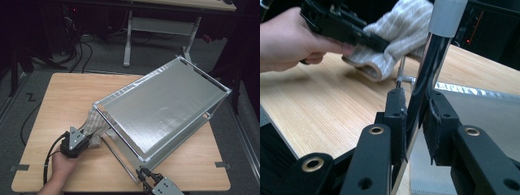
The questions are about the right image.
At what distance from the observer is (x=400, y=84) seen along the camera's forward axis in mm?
367

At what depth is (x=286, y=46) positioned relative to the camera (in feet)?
0.820

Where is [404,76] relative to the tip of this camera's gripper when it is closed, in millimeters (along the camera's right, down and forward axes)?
(16, -52, 273)

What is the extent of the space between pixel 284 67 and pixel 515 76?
0.557 meters

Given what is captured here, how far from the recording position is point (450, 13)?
7.1 cm

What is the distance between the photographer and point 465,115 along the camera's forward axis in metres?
0.305

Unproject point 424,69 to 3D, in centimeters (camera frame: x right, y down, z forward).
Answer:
(1.6, -1.3, 8.3)

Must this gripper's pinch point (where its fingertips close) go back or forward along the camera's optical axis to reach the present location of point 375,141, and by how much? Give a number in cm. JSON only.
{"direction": "back", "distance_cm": 4.6}

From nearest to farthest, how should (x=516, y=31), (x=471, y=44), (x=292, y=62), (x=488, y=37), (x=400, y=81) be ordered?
(x=292, y=62)
(x=400, y=81)
(x=516, y=31)
(x=488, y=37)
(x=471, y=44)

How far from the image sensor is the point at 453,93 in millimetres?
363

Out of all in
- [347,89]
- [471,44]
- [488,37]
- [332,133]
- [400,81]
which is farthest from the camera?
[471,44]

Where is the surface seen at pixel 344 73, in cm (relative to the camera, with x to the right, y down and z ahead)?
(-9.3, -5.0, 37.0)

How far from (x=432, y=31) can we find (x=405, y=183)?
0.561ft

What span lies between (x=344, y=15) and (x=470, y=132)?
28.2cm

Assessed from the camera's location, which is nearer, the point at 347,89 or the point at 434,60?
the point at 434,60

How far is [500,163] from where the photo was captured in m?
0.053

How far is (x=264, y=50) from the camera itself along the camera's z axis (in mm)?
248

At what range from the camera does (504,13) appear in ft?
3.292

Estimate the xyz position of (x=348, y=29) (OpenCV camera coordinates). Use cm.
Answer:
(-5.9, -9.7, 25.6)

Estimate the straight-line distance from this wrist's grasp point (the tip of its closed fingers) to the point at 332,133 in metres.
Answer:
0.163

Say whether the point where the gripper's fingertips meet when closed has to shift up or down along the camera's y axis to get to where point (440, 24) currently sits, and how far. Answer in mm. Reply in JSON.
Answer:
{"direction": "up", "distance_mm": 37}

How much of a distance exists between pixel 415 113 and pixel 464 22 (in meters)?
2.051

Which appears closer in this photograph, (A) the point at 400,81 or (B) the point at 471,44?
(A) the point at 400,81

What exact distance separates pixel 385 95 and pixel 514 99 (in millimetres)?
286

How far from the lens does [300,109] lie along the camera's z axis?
0.270 meters

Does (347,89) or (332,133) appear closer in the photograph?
(332,133)

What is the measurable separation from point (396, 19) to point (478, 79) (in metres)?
0.269
